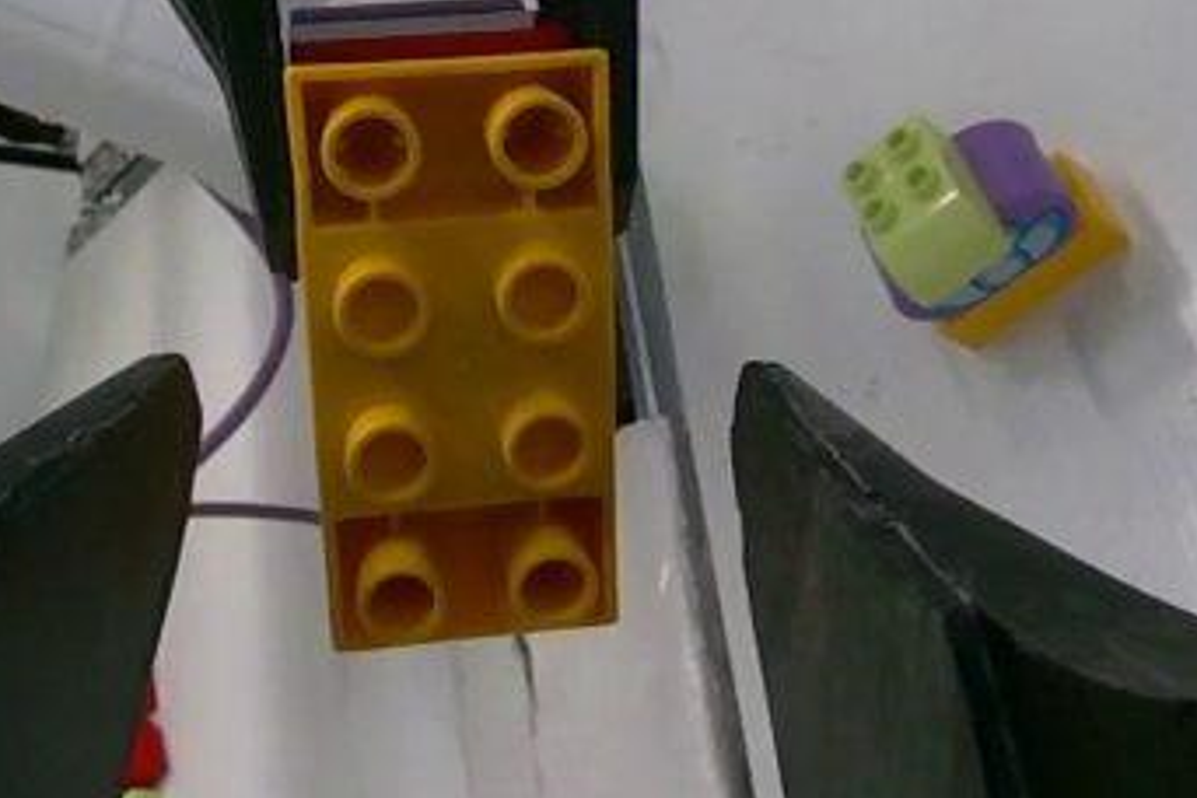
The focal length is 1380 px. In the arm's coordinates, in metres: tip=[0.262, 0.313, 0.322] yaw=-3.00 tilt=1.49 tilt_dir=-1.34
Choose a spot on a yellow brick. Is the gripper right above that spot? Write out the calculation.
Yellow brick: at (453, 362)
Where the gripper would land: (461, 381)
Error right in the picture ~ 0.007 m
Error up in the picture ~ -0.003 m
Picture right, in the arm's axes = (cos(yaw), sin(yaw)) = (cos(-3.00), sin(-3.00)) = (-0.990, -0.141)
Picture up, in the arm's axes = (-sin(yaw), cos(yaw)) = (0.141, -0.990)
Move = error right * picture right + error up * picture up = 0.007 * (-0.990, -0.141) + (-0.003) * (0.141, -0.990) = (-0.007, 0.002) m
New position = tip + move = (0.262, 0.313) + (-0.007, 0.002) = (0.255, 0.315) m
Distance to move = sqrt((-0.007)**2 + 0.002**2) = 0.007 m
Lined up (within 0.02 m)? 0.007 < 0.02, so yes
